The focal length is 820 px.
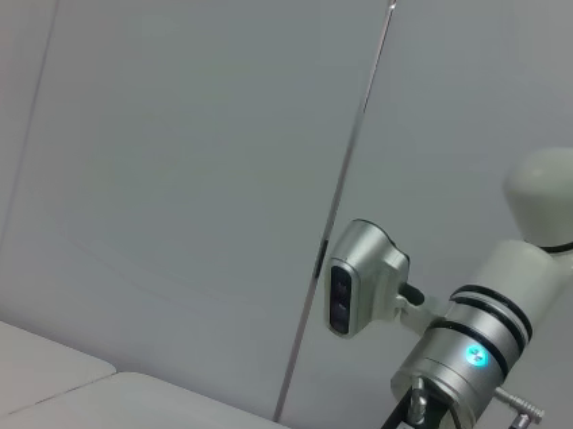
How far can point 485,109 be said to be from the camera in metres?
0.80

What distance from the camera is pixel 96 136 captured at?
89.5 centimetres

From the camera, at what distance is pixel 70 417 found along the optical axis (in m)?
0.70

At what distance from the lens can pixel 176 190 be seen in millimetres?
874

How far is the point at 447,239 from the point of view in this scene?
812 mm

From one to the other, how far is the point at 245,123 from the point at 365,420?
0.32 metres

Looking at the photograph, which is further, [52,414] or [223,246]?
[223,246]

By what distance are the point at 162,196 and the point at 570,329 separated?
422mm

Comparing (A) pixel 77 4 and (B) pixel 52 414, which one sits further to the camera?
(A) pixel 77 4

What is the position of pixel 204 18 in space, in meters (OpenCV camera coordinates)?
(-0.086, -0.208, 0.866)

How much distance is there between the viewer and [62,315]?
0.91 m

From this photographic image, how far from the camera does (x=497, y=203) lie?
0.80 m

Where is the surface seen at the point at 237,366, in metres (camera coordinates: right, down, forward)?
(-0.051, 0.159, 0.859)

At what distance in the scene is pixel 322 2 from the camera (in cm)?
83.8

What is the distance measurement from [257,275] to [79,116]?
0.880 ft

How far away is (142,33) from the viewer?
0.88 metres

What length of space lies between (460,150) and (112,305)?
40.0 cm

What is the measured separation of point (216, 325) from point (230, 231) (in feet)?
0.33

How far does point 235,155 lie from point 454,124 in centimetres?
22.0

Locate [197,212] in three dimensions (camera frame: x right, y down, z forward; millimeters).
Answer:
(-94, -2, 868)
